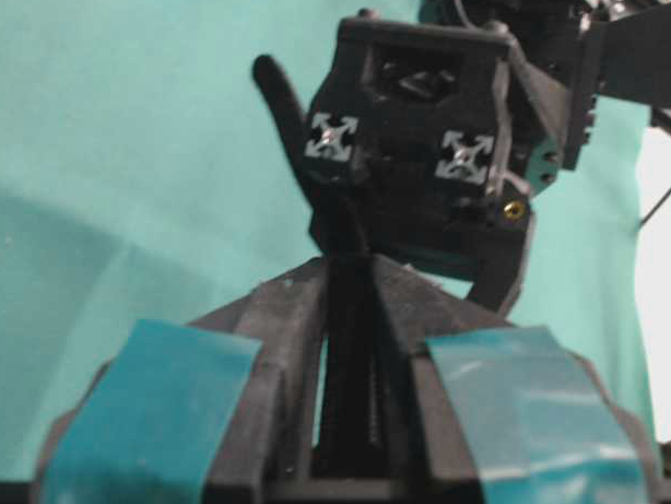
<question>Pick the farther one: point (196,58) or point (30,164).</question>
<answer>point (196,58)</answer>
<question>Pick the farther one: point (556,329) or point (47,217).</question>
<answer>point (556,329)</answer>
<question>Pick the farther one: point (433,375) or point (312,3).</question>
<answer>point (312,3)</answer>
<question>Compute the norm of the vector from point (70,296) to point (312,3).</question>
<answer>266 millimetres</answer>
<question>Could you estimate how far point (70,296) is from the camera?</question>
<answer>291 millimetres</answer>
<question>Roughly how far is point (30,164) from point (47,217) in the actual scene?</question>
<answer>27 millimetres</answer>
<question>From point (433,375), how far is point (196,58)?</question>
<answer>338 millimetres</answer>
